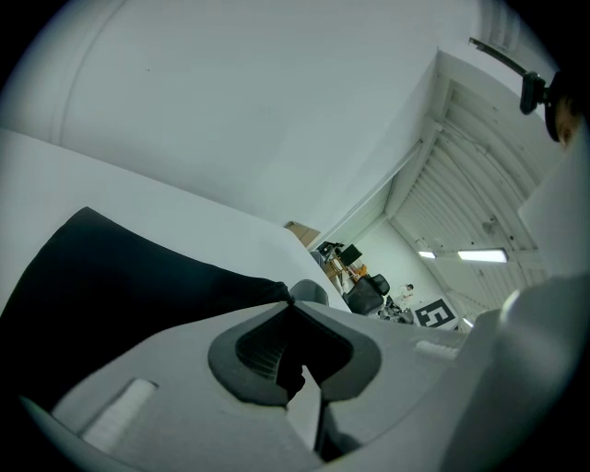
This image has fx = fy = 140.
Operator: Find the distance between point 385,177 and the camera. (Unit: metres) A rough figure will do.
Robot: 1.37 metres.
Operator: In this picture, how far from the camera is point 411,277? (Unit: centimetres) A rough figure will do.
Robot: 360 centimetres.
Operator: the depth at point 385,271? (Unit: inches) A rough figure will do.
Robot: 151 inches.
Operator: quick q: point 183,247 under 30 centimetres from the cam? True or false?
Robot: True.
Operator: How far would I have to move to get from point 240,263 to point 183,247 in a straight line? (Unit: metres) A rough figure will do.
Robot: 0.12 metres.
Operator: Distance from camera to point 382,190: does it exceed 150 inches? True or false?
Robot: False.
